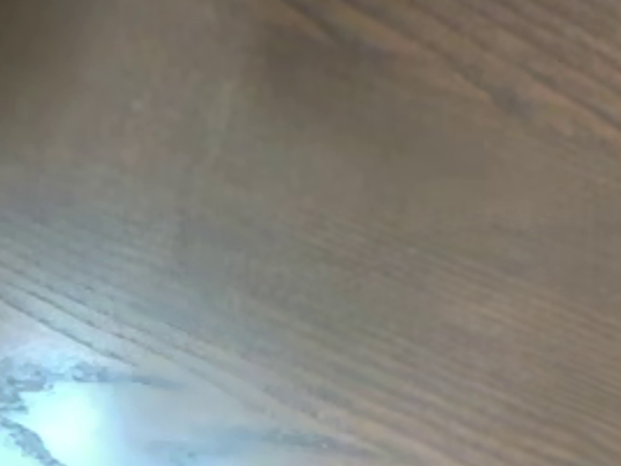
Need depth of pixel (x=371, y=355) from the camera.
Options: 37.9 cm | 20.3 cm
37.9 cm
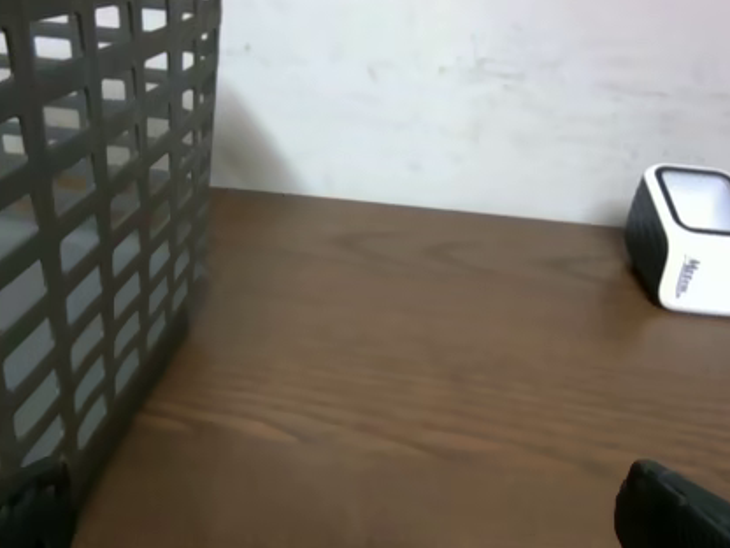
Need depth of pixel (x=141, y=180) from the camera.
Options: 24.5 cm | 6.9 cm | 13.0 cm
24.5 cm
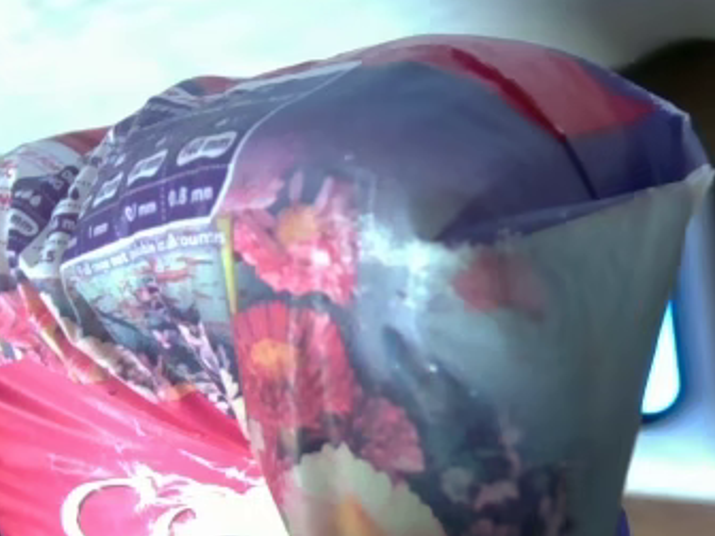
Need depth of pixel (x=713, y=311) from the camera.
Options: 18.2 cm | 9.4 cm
18.2 cm
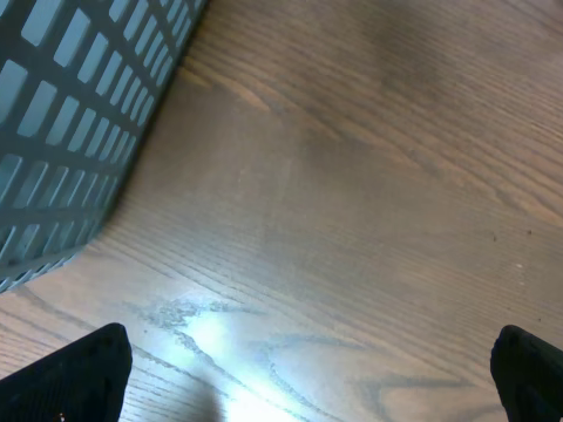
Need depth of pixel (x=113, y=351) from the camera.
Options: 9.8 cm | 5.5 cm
9.8 cm
